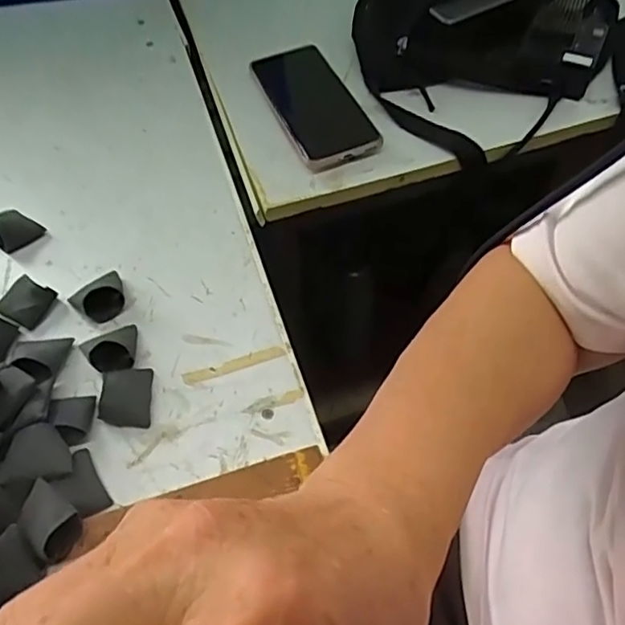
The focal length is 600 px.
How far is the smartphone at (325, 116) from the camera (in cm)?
56.2
